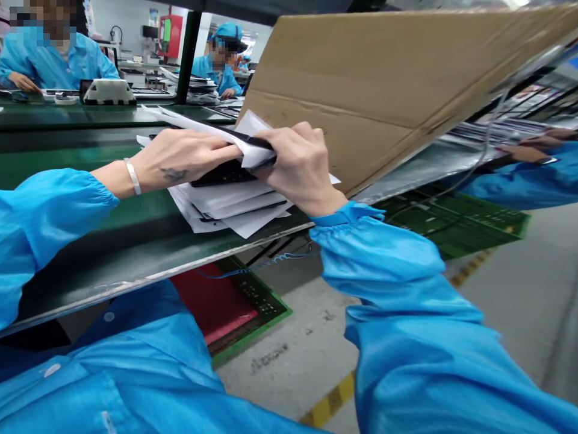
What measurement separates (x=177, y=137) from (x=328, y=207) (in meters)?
0.215

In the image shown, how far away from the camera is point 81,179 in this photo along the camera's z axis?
102 mm

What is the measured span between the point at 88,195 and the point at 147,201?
185mm

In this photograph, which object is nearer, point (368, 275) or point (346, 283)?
point (368, 275)

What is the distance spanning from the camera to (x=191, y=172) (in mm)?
172

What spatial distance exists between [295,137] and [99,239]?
0.300m

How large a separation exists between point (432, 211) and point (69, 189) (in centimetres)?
173.8

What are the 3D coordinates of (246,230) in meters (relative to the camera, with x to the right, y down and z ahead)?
(-0.059, 0.030, 0.337)

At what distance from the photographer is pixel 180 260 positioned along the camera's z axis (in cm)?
24.1

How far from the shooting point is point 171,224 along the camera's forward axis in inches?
10.85

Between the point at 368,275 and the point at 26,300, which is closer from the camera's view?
the point at 26,300

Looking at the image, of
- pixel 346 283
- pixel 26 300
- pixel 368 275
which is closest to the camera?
pixel 26 300

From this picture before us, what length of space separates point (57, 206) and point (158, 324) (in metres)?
0.352

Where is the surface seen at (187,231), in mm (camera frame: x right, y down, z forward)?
(-145, 33, 288)

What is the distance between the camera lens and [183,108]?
913 mm

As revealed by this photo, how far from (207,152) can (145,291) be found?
38.5 cm

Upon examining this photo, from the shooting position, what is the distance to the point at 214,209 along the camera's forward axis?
10.15 inches

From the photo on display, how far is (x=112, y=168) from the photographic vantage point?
0.136 m

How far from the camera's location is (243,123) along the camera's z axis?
42.8cm

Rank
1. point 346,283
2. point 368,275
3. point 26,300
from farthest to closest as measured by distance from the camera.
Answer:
point 346,283 → point 368,275 → point 26,300

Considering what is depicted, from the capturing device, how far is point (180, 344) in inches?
11.38

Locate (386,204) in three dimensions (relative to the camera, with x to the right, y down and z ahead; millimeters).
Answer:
(485, -98, 1584)
